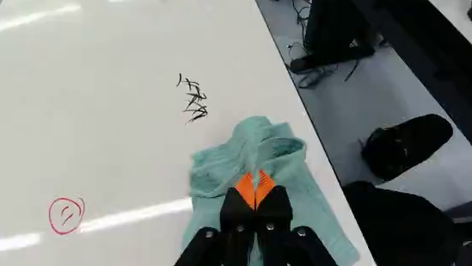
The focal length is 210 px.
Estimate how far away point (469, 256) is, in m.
0.780
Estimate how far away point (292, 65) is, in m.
1.375
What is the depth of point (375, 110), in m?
1.257
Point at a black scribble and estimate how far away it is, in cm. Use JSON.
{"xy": [197, 107], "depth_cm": 33.8}
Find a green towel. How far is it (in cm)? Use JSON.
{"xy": [260, 145], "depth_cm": 20.7}
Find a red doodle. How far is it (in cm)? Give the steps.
Pixel: (63, 226)
Edge pixels: (66, 198), (66, 233)
Span in pixels = 233 - 198 = 35 px
Physical span ≈ 4.6 cm
Distance = focal length × physical span / span in pixels = 210 × 4.6 / 35 = 27.6 cm
